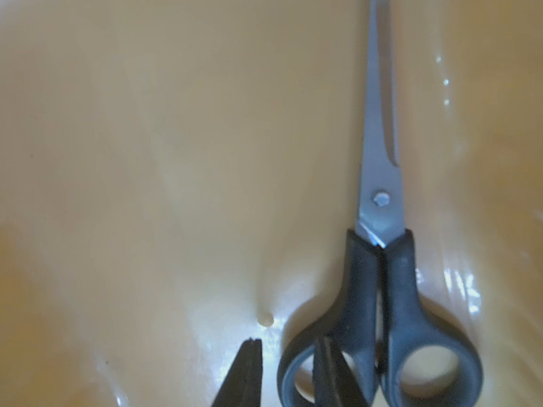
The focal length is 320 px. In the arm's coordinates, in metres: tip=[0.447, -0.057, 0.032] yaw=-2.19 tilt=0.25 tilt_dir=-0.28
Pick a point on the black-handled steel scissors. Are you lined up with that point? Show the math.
Black-handled steel scissors: pixel (378, 242)
Where the gripper would land: (296, 317)
Offset right in the image: about 0.024 m
Offset up in the image: about 0.030 m
Image right, in the arm's axes = (cos(yaw), sin(yaw)) = (cos(-2.19), sin(-2.19)) = (-0.580, -0.814)
Image up, in the arm's axes = (-sin(yaw), cos(yaw)) = (0.814, -0.580)
Move = offset right * image right + offset up * image up = 0.024 * (-0.580, -0.814) + 0.030 * (0.814, -0.580) = (0.010, -0.037) m
Target = tip + move = (0.447, -0.057) + (0.010, -0.037) = (0.457, -0.094) m
Distance to move = sqrt(0.010^2 + (-0.037)^2) = 0.038 m
Lined up (within 0.02 m)? 0.038 >= 0.02, so no
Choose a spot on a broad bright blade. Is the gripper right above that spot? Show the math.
Broad bright blade: pixel (381, 201)
Where the gripper would land: (296, 317)
Offset right in the image: about 0.024 m
Offset up in the image: about 0.042 m
Image right, in the arm's axes = (cos(yaw), sin(yaw)) = (cos(-2.19), sin(-2.19)) = (-0.580, -0.814)
Image up, in the arm's axes = (-sin(yaw), cos(yaw)) = (0.814, -0.580)
Move = offset right * image right + offset up * image up = 0.024 * (-0.580, -0.814) + 0.042 * (0.814, -0.580) = (0.020, -0.044) m
Target = tip + move = (0.447, -0.057) + (0.020, -0.044) = (0.467, -0.101) m
Distance to move = sqrt(0.020^2 + (-0.044)^2) = 0.048 m
Lined up (within 0.02 m)? 0.048 >= 0.02, so no
